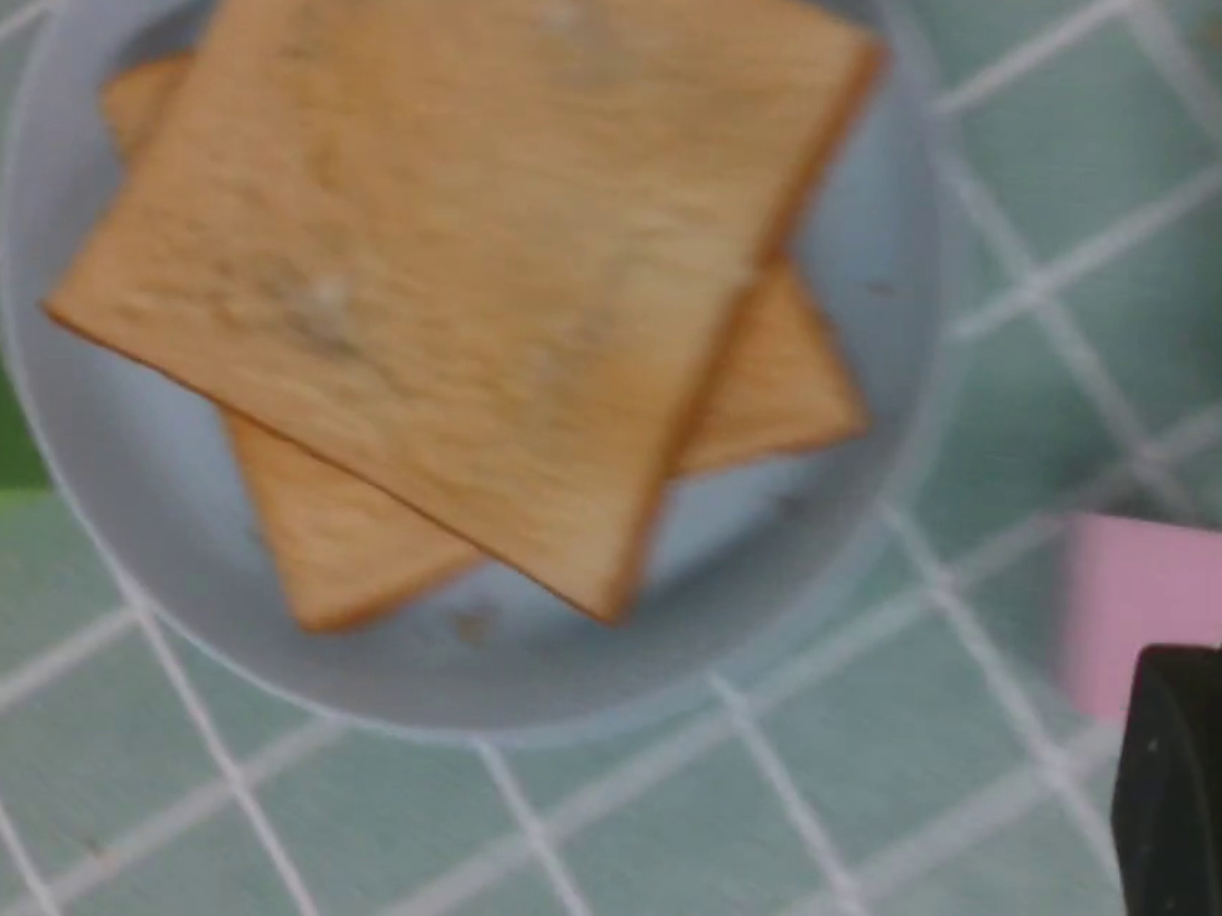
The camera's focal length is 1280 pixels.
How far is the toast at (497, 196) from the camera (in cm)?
23.8
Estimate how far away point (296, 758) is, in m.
0.265
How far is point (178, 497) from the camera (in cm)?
26.1
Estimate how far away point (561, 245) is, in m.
0.238
